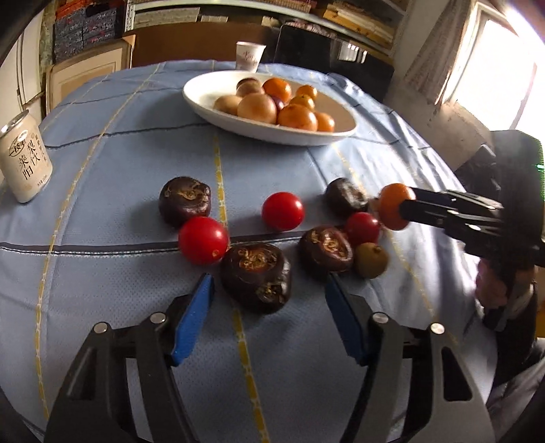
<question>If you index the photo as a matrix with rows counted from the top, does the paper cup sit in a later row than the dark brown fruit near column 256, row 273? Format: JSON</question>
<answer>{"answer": "no"}</answer>
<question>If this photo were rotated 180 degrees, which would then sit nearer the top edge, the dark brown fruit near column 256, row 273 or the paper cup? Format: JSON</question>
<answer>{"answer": "the dark brown fruit"}</answer>
